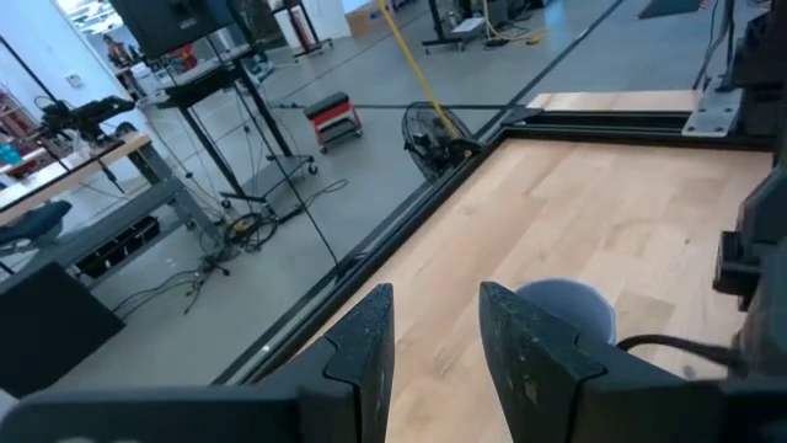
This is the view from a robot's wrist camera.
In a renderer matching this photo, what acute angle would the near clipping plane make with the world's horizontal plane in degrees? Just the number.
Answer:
57
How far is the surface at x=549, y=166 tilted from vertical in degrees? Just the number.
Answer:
90
